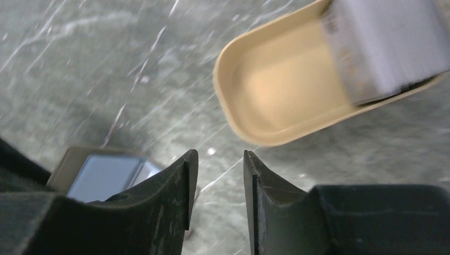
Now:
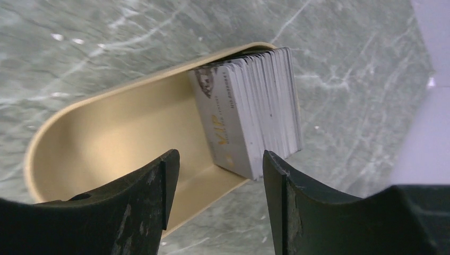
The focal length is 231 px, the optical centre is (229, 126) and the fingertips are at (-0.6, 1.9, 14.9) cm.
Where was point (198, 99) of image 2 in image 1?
[327, 41]
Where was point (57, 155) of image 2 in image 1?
[231, 84]
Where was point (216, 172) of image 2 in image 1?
[349, 109]
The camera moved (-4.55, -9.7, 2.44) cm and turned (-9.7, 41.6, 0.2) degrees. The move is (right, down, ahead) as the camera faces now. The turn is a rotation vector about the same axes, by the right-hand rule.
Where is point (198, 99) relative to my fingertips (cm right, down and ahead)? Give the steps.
In image 1: (327, 41)
Lens distortion: small
With the camera's turn undone = (327, 41) rotated by (9.7, -41.6, -0.2) degrees = (151, -5)
Parallax in y = -5 - 99 = -104 px
Pixels from centre = -5 - 126 = -131 px
Depth = (focal length × move down - pixels from centre × move ahead) / parallax = (231 × (-9.7) - (-131) × 2.44) / (-104) = (-2240.7 - (-319.64)) / (-104) = -1921.06 / (-104) = 18.5 cm
Right of the camera = (x - centre x) × depth / focal length = (198 - 229) × 18.5 / 231 = -2.5 cm
Down from the camera = (y - centre y) × depth / focal length = (99 - 126) × 18.5 / 231 = -2.2 cm
From the fingertips = (right, down, depth) - fingertips = (-2.5, -2.2, 18.5) - (-0.6, 1.9, 14.9) = (-1.9, -4.1, 3.6) cm
Is that point where the fingertips would close? no
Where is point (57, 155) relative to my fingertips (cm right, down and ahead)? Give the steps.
In image 1: (231, 84)
Lens distortion: small
With the camera's turn undone = (231, 84) rotated by (9.7, -41.6, -0.2) degrees = (20, 18)
Parallax in y = 18 - 155 = -137 px
Pixels from centre = 18 - 126 = -108 px
Depth = (focal length × move down - pixels from centre × move ahead) / parallax = (231 × (-9.7) - (-108) × 2.44) / (-137) = (-2240.7 - (-263.52)) / (-137) = -1977.18 / (-137) = 14.4 cm
Right of the camera ≈ -10.9 cm
Down from the camera ≈ 1.9 cm
From the fingertips = (right, down, depth) - fingertips = (-10.9, 1.9, 14.4) - (-0.6, 1.9, 14.9) = (-10.3, 0.0, -0.5) cm
Is that point where the fingertips would close? no
